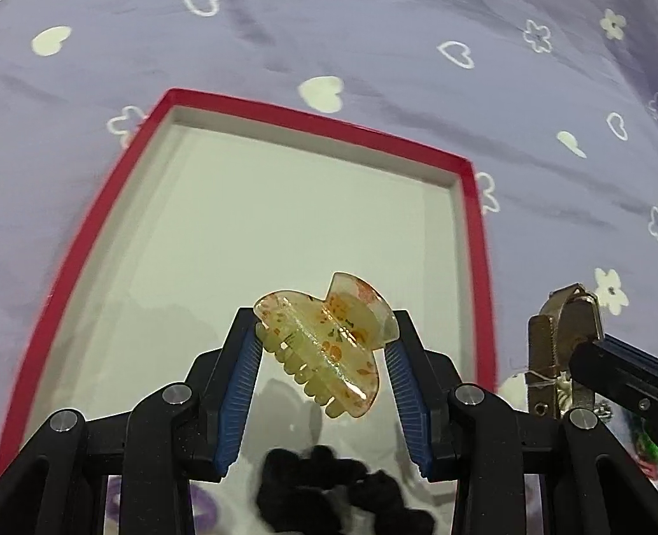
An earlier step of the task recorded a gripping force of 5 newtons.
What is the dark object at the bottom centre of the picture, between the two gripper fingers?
It appears to be a black scrunchie.

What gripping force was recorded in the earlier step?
The recorded gripping force was 5 newtons.

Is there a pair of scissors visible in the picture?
No, there is no pair of scissors visible.

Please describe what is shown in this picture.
A robotic gripper holds a translucent floral hair claw clip above a white tray with a red rim, which rests on a lavender cloth patterned with hearts and flowers.

I wonder if the red-rimmed white tray at 289,209 is further away from the camera than the black scrunchie at 347,521.
yes

